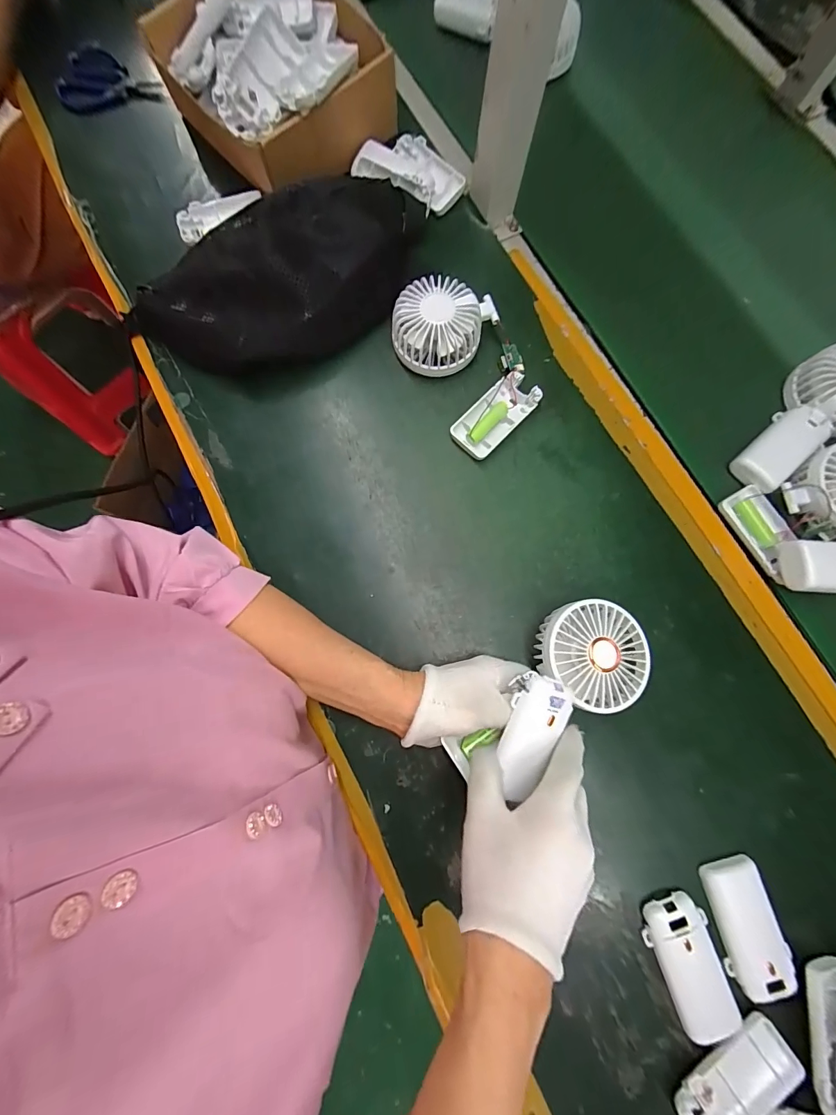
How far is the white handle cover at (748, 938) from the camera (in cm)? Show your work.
Endpoints: (724, 858), (773, 1003)
Physical size ≈ 12.2 cm
Size in pixels = √((773 - 724)² + (1003 - 858)²) = 153 px
Focal length ≈ 400 px
Distance from the camera = focal length × physical size / size in pixels = 400 × 12.2 / 153 = 31.9 cm
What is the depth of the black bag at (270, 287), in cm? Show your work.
Endpoints: (170, 352), (403, 192)
Physical size ≈ 27.7 cm
Size in pixels = √((403 - 170)² + (352 - 192)²) = 283 px
Distance from the camera = focal length × physical size / size in pixels = 400 × 27.7 / 283 = 39.2 cm
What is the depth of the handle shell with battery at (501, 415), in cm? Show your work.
Endpoints: (468, 454), (536, 385)
Physical size ≈ 9.7 cm
Size in pixels = √((536 - 468)² + (454 - 385)²) = 97 px
Distance from the camera = focal length × physical size / size in pixels = 400 × 9.7 / 97 = 40.0 cm
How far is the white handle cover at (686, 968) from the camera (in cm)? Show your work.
Endpoints: (660, 897), (724, 1040)
Physical size ≈ 12.4 cm
Size in pixels = √((724 - 660)² + (1040 - 897)²) = 157 px
Distance from the camera = focal length × physical size / size in pixels = 400 × 12.4 / 157 = 31.6 cm
